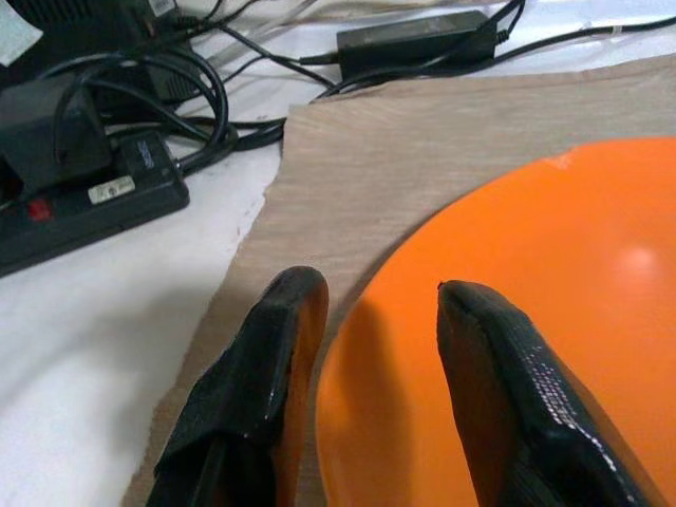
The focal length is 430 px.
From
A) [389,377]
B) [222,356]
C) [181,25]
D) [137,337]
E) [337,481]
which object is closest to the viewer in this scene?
[222,356]

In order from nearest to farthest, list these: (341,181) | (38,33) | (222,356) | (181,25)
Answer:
(222,356)
(341,181)
(38,33)
(181,25)

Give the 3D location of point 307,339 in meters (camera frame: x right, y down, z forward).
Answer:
(-0.006, 0.017, 0.084)

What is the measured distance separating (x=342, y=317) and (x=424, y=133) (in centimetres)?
16.4

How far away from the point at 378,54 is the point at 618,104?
0.190 meters

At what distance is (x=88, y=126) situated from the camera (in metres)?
0.211

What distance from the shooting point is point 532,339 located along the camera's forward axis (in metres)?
0.069

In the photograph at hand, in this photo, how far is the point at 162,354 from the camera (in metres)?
0.184

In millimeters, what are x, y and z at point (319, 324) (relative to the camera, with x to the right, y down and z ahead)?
(-5, 17, 100)

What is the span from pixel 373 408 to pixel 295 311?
0.060 meters

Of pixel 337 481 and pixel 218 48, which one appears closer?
pixel 337 481

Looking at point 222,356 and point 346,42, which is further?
point 346,42

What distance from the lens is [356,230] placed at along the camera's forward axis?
22.2 cm

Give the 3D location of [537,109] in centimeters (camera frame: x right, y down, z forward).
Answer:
(13.5, -10.0, 29.1)

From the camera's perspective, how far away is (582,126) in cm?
26.7

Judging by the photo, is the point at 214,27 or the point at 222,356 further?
the point at 214,27

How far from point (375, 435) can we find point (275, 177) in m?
0.195

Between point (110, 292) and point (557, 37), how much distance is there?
40.2 centimetres

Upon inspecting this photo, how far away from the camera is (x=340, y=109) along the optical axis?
1.027 ft

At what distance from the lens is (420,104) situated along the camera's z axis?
0.317m

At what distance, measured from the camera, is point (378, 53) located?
36.7 centimetres

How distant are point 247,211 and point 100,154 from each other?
83 millimetres

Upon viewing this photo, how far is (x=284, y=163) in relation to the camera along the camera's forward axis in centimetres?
28.6
